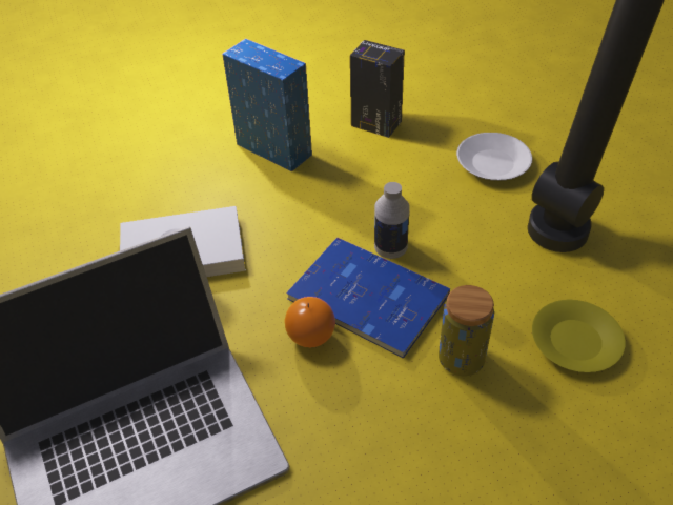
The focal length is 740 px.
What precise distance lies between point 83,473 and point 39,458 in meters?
0.075

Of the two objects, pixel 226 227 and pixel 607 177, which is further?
pixel 607 177

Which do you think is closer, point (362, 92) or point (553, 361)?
point (553, 361)

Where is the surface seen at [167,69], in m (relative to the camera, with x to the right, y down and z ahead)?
(-0.404, -0.436, 1.772)

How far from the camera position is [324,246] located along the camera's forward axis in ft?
4.450

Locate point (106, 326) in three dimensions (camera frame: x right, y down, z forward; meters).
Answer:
(-0.338, 0.109, 1.090)

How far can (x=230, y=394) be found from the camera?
1.132 metres

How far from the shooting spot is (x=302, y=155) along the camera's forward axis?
1.506 meters

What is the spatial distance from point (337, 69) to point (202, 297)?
81.6 centimetres

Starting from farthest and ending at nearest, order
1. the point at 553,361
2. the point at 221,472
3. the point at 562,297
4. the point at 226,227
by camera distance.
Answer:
1. the point at 226,227
2. the point at 562,297
3. the point at 553,361
4. the point at 221,472

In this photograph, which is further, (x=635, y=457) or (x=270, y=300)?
(x=270, y=300)

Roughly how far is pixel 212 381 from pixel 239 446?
0.123m

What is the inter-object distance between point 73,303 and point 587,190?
2.742 feet

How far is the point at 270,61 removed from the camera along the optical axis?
138.4 centimetres

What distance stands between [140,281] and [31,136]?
0.708 m

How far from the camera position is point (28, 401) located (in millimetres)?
1081

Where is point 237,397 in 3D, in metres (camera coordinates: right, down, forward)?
(-0.151, 0.220, 1.128)

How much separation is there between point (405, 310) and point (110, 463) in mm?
511

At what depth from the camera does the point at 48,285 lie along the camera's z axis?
1033mm

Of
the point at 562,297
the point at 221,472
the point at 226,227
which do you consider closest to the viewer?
the point at 221,472

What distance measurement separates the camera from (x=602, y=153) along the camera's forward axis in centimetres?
121.3

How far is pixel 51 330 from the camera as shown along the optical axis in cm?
105.7

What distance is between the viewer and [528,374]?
115.5 cm
